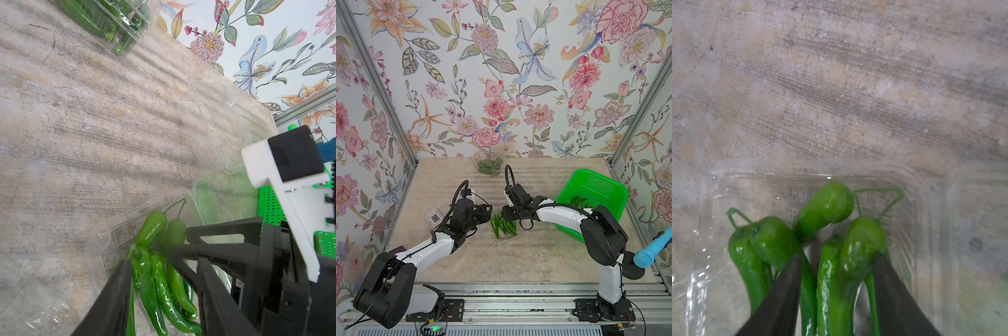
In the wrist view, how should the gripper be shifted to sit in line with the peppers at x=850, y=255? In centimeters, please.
Right by 0.6 centimeters and up by 0.7 centimeters.

